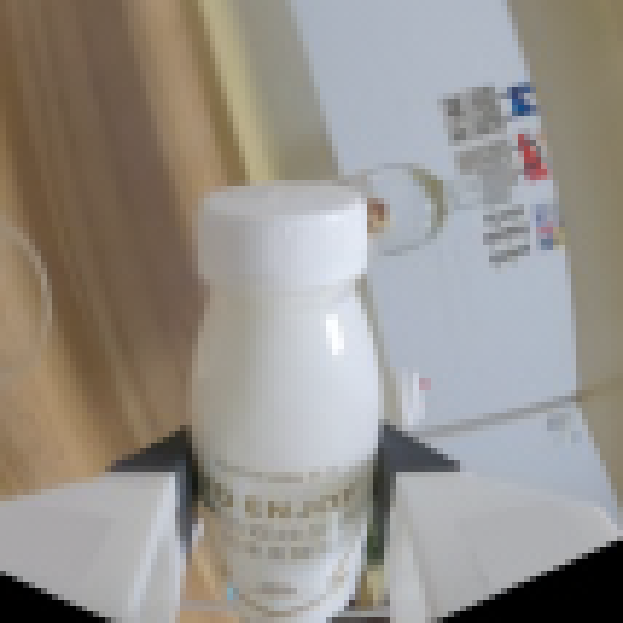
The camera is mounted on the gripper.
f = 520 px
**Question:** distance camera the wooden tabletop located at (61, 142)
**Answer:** Roughly 30.3 cm.

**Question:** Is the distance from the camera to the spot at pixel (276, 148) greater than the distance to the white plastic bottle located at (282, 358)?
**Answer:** Yes.

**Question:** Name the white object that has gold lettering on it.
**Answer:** A bottle with a white cap

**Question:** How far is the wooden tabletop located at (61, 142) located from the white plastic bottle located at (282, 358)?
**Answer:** Approximately 29.2 cm.

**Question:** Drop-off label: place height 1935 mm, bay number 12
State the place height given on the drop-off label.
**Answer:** The place height is 1935 mm.

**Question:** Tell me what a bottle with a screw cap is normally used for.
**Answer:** It is normally used for holding and storing a liquid, such as a drink.

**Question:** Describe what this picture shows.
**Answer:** A white capped bottle sits between the two pale jaws of a gripper, with a wood-grain surface and a white panel with printed markings behind it.

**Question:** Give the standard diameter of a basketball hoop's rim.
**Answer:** A standard basketball rim is 18 inches, or about 46 cm, in diameter.

